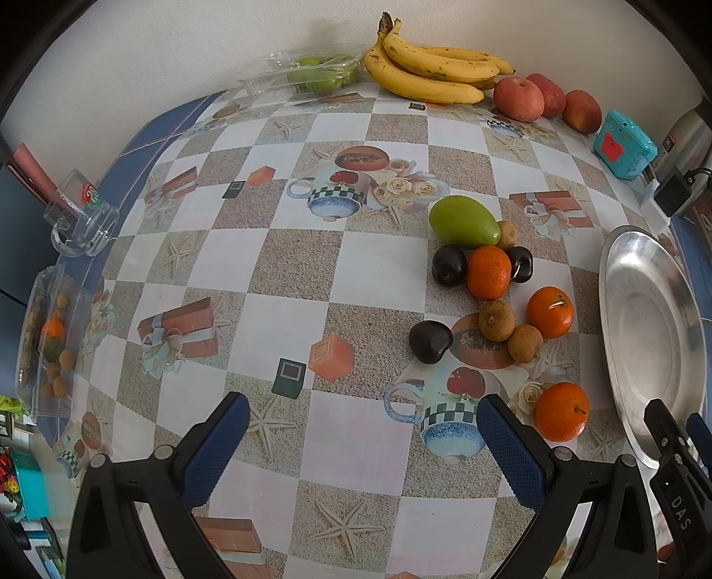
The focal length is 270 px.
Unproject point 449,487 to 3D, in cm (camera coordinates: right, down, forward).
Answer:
(5.7, 11.1, 14.3)

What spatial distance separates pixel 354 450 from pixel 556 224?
0.256 metres

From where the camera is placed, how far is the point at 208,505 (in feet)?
0.472

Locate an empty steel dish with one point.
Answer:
(649, 338)

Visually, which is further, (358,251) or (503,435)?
(358,251)

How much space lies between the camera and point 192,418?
6.62 inches

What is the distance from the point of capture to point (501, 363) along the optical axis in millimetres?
167

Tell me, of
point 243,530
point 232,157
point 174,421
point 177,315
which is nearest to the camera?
point 243,530

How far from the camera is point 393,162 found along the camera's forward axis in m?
0.234

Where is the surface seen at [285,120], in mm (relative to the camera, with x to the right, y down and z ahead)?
(-94, -244, 273)

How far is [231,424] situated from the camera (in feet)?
0.287

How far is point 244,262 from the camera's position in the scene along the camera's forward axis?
20.8cm

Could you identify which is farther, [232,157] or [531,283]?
[232,157]

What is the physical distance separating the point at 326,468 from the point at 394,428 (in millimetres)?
51

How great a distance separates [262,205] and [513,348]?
0.237m

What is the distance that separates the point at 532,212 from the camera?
0.205 meters

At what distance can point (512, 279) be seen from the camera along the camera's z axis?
174mm

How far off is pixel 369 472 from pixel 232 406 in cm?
10.3

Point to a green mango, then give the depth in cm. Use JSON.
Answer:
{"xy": [464, 221], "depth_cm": 17.1}

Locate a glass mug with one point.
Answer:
[82, 214]
